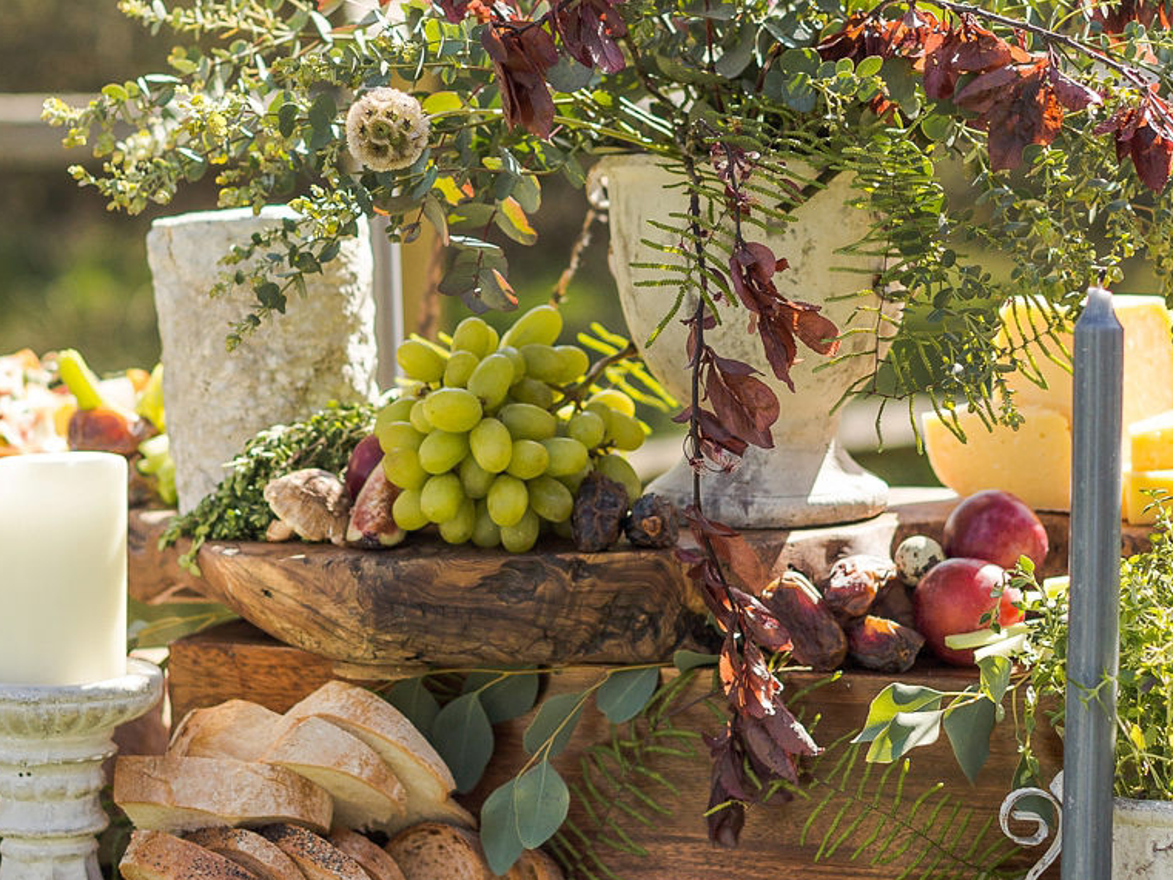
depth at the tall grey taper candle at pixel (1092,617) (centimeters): 136
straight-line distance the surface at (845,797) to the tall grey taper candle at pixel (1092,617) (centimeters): 23
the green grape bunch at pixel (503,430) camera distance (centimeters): 153
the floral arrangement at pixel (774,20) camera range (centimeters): 147
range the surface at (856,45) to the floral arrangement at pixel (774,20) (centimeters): 6
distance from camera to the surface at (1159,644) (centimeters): 143
